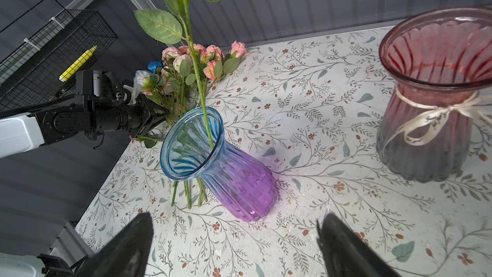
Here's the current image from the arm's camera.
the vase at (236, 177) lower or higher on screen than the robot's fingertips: higher
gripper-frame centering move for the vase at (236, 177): right by 0.002 m, down by 0.131 m
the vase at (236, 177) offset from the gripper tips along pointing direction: 0.164 m
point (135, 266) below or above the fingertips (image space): below
